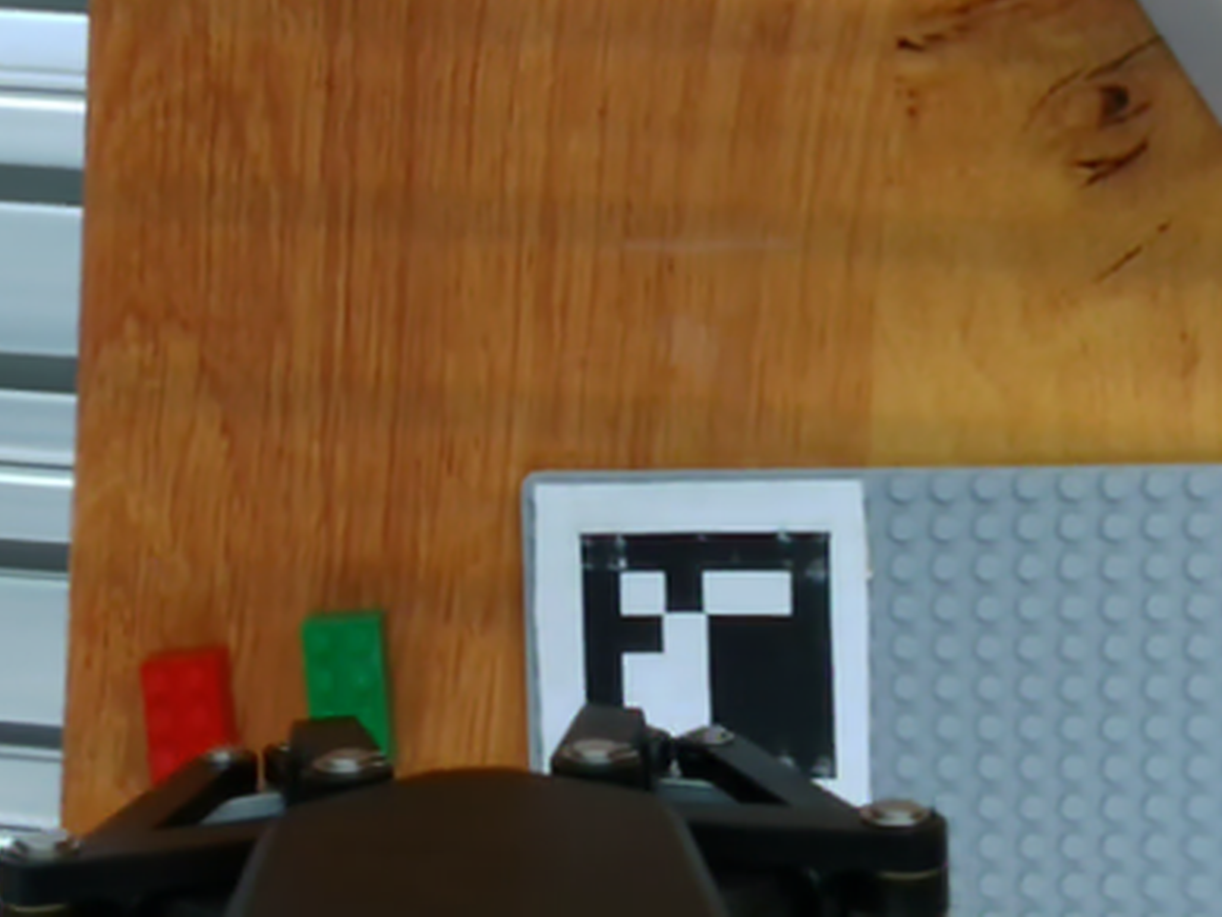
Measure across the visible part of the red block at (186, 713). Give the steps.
Actual size ~ 1.9 cm
Edge pixels: (144, 719), (234, 708)
Size in pixels = sqrt((234 - 144)**2 + (719 - 708)**2) = 91 px
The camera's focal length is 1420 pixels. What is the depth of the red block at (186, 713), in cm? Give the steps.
Depth = focal length * actual size / size in pixels = 1420 * 1.9 / 91 = 29.6 cm
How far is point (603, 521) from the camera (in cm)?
28.8
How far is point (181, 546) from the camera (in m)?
0.301
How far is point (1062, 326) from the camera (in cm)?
28.0
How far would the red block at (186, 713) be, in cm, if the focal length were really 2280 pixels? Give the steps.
Depth = focal length * actual size / size in pixels = 2280 * 1.9 / 91 = 47.6 cm
